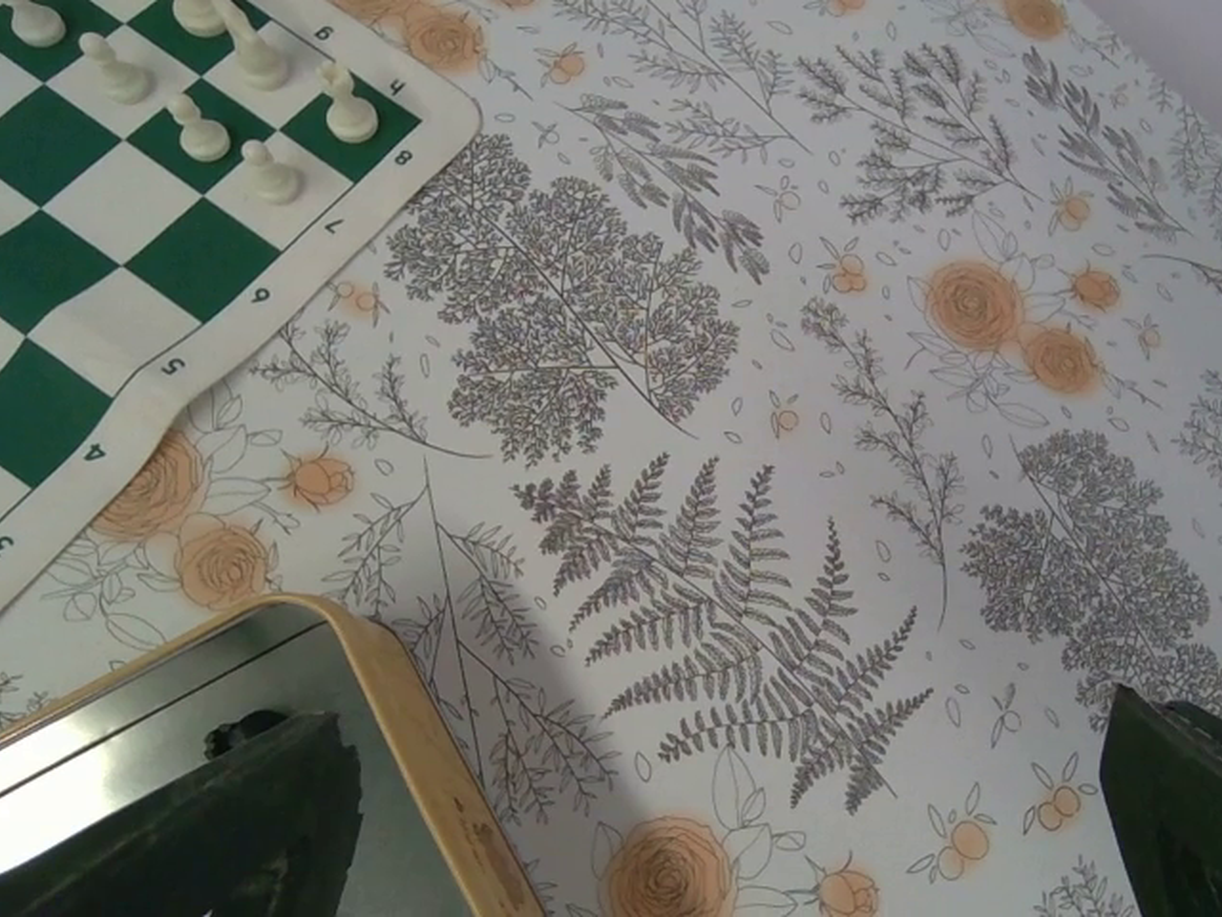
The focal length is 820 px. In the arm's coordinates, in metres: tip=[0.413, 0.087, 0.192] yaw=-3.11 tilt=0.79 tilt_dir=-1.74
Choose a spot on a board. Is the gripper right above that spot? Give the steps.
Board: pixel (111, 268)
Spot straight below the gripper: (648, 750)
Gap right in the image ≈ -0.192 m
Gap up in the image ≈ 0.157 m
Image right, in the arm's axes = (cos(yaw), sin(yaw)) = (cos(-3.11), sin(-3.11)) = (-1.000, -0.032)
Image up, in the arm's axes = (-sin(yaw), cos(yaw)) = (0.032, -1.000)
Move = gap right × image right + gap up × image up = -0.192 × (-1.000, -0.032) + 0.157 × (0.032, -1.000) = (0.197, -0.151) m
Target = tip + move = (0.413, 0.087) + (0.197, -0.151) = (0.610, -0.064) m
Distance to move = √(0.197² + (-0.151)²) = 0.248 m
Lined up (within 0.02 m)? 0.248 ≥ 0.02, so no
